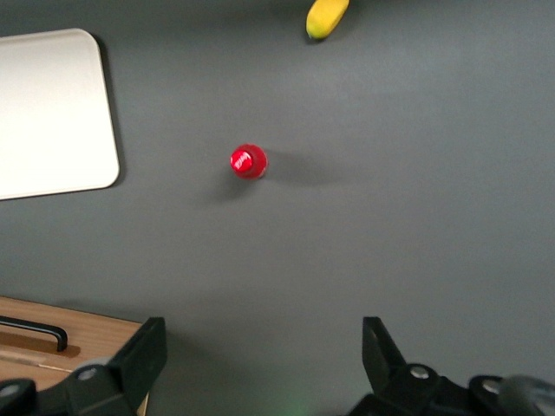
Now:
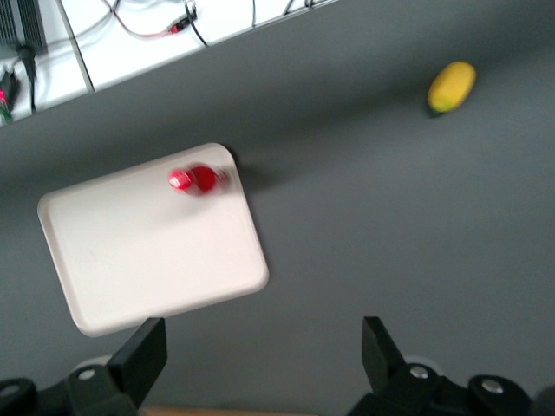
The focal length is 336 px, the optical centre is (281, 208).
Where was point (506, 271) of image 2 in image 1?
[363, 219]
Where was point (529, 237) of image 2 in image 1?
[391, 189]
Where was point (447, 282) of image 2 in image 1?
[304, 220]
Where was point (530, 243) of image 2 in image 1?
[391, 194]
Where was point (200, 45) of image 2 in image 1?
out of view
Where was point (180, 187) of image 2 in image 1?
out of view
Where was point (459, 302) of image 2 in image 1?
[313, 242]
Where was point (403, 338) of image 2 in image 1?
[253, 269]
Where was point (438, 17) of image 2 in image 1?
out of view
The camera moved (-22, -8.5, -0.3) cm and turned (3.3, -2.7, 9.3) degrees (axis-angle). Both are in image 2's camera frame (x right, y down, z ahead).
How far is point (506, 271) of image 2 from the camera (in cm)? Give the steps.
Match in image 1: (363, 219)
Lens distortion: small
With the camera's turn undone = (363, 219) rotated by (-3.3, 2.7, -9.3) degrees = (382, 224)
Parallax in x = 382 − 506 = -124 px
Pixels from centre = 382 − 281 = 101 px
Depth = (focal length × move right − pixels from centre × move ahead) ÷ parallax = (336 × (-22) − 101 × (-0.3)) ÷ (-124) = (-7392 − (-30.3)) ÷ (-124) = -7361.7 ÷ (-124) = 59.4 cm
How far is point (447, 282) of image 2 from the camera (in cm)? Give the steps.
Match in image 1: (304, 220)
Lens distortion: small
With the camera's turn undone = (304, 220) rotated by (-3.3, 2.7, -9.3) degrees = (323, 234)
Parallax in x = 323 − 447 = -124 px
Pixels from centre = 323 − 281 = 42 px
Depth = (focal length × move right − pixels from centre × move ahead) ÷ parallax = (336 × (-22) − 42 × (-0.3)) ÷ (-124) = (-7392 − (-12.6)) ÷ (-124) = -7379.4 ÷ (-124) = 59.5 cm
